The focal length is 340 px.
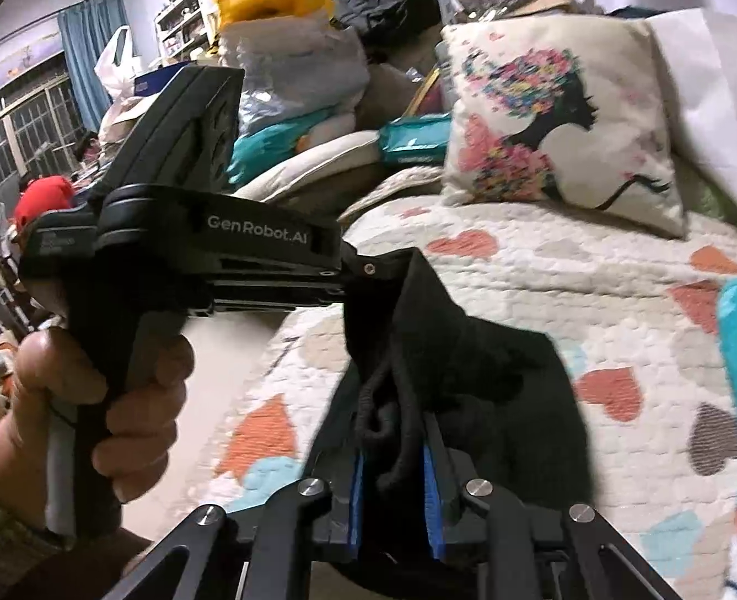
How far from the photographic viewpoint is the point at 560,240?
1.252 ft

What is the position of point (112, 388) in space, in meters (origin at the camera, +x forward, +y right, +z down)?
(0.101, -0.100, 0.031)

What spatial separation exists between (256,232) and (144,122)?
72 millimetres

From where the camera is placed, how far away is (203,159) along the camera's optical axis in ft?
0.414

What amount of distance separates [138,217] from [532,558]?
127 mm

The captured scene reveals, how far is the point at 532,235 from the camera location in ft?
1.317

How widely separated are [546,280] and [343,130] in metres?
0.618

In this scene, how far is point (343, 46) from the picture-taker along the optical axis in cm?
72.2

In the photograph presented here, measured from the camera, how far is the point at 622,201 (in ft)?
1.127

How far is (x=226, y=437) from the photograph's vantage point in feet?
1.001

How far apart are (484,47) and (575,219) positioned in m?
0.316

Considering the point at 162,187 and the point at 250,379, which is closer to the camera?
the point at 162,187

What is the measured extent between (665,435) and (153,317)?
34.3 centimetres

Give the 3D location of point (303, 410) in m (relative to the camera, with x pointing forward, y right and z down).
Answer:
(0.293, -0.060, 0.099)

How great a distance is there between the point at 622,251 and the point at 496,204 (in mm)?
196

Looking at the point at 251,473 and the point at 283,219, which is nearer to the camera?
the point at 283,219

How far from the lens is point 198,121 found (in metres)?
0.108

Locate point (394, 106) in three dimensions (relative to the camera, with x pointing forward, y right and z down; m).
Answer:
(0.783, 0.060, -0.505)

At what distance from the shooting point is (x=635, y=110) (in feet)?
1.004

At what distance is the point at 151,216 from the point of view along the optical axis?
0.264ft

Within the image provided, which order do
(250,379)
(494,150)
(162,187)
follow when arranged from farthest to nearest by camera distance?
(494,150) → (250,379) → (162,187)

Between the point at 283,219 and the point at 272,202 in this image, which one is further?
the point at 272,202

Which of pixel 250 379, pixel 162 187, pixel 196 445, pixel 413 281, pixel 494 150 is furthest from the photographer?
pixel 196 445
